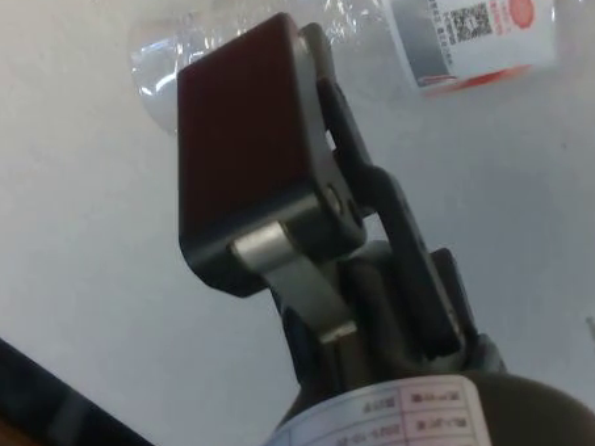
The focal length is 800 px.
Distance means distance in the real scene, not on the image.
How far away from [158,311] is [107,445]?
0.296 m

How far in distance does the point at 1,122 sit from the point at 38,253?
0.103 meters

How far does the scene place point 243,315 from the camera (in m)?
0.500

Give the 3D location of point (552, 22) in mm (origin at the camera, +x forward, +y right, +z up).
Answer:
(265, 81, 64)

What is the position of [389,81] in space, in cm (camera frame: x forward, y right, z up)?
(35.9, 4.0, 6.2)

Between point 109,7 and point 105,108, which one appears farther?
point 105,108

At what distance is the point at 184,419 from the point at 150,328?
0.111 m

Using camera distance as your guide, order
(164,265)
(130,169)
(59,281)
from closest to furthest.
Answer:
(130,169), (164,265), (59,281)

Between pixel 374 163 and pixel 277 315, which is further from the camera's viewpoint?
pixel 277 315

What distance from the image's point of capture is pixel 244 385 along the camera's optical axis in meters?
0.556

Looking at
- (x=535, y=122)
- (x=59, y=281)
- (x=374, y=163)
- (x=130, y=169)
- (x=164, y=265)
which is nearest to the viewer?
(x=535, y=122)

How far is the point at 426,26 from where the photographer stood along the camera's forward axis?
0.271m

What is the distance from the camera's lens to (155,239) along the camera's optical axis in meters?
0.467

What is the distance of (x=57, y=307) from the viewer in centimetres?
53.6

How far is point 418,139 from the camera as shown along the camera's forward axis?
0.378 meters

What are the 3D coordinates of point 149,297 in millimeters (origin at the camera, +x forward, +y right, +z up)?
(507, -95, -47)

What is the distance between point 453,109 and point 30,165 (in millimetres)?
234

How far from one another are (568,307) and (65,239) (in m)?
0.293

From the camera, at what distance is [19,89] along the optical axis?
1.335 ft

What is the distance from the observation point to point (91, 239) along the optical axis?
479 millimetres

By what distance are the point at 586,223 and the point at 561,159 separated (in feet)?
0.137

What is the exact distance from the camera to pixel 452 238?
417mm

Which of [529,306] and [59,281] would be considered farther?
[59,281]
